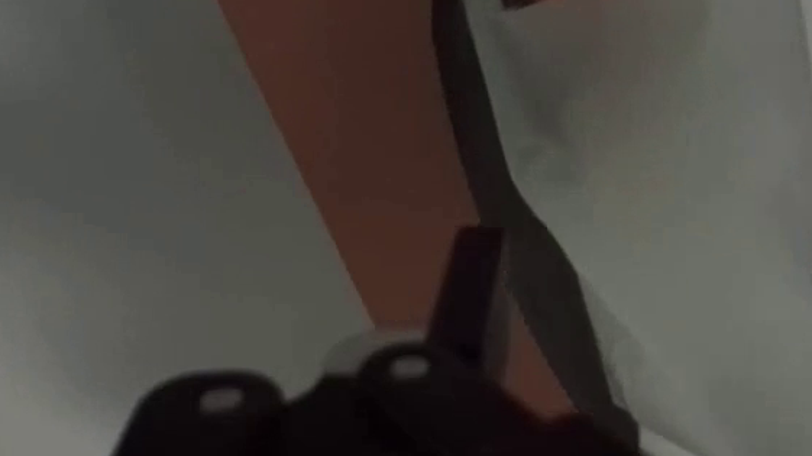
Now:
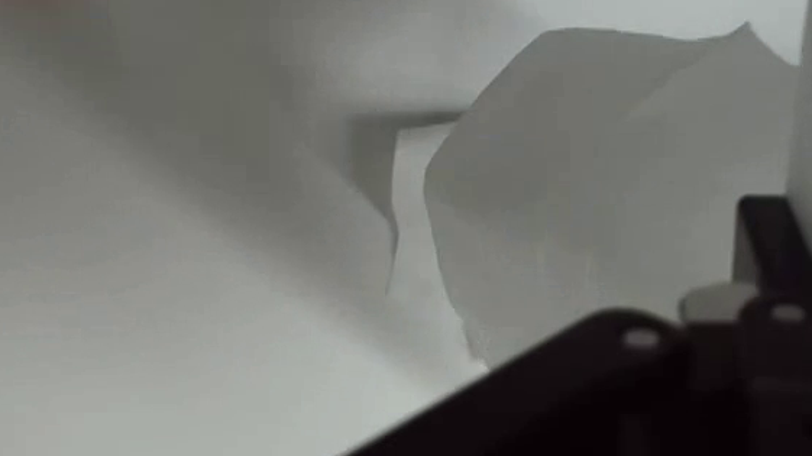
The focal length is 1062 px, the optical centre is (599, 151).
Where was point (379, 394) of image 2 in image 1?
out of view
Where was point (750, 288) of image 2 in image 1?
on the gripper
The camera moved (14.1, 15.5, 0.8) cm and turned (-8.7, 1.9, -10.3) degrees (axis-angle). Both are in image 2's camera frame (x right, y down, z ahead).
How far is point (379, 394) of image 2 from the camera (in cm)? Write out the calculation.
In image 1: out of view, so can't triangulate
Depth ≈ 44.7 cm
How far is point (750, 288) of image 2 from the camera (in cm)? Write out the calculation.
In image 1: it moves with the camera, so can't triangulate
Depth ≈ 14.6 cm
